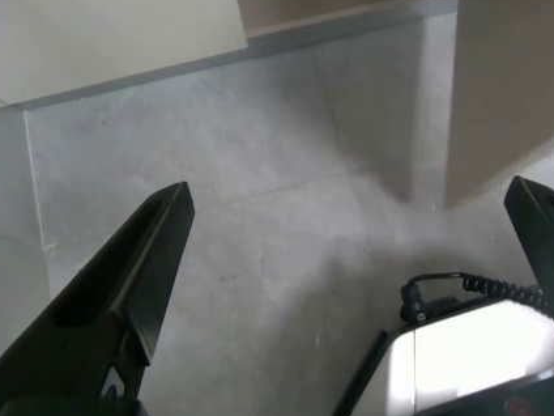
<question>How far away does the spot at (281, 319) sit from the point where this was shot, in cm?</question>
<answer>It's roughly 71.3 cm from the lens.</answer>
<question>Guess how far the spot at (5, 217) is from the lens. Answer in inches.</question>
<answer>Around 27.5 in.</answer>
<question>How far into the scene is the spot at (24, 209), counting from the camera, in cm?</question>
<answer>Roughly 74.7 cm.</answer>
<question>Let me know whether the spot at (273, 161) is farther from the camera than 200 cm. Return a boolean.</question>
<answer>False</answer>
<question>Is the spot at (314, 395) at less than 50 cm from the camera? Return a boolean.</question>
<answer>False</answer>
